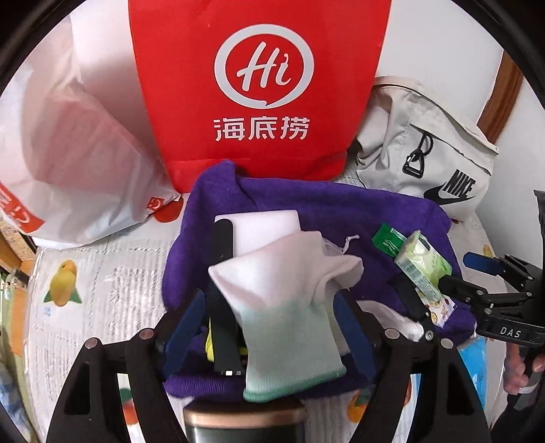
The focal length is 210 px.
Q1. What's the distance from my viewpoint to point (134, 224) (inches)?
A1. 8.7 in from the camera.

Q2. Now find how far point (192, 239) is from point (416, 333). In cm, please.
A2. Around 23.6 cm, point to point.

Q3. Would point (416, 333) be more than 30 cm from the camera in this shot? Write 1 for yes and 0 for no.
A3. 0

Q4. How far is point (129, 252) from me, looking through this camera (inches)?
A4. It's 7.9 in away.

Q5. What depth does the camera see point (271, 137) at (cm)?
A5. The camera is 20.0 cm from point (271, 137).

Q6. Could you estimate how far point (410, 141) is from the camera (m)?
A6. Depth: 0.204 m.

